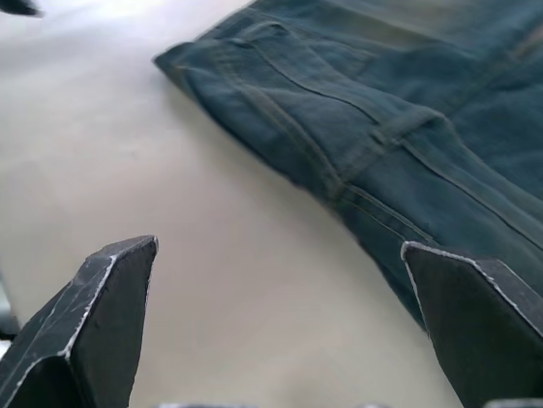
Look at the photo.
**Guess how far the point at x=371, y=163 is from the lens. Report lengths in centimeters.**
Approx. 24.6 cm.

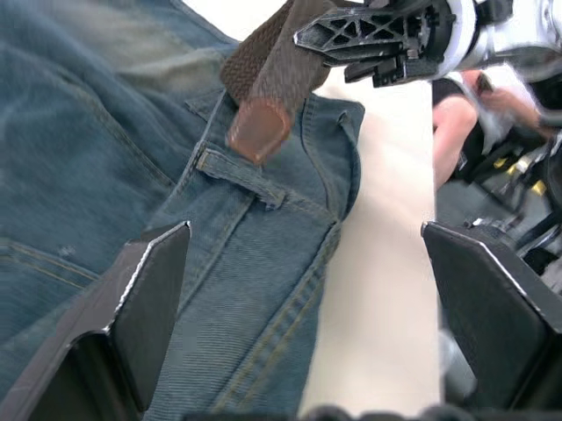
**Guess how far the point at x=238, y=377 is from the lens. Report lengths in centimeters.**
Approx. 14.4 cm.

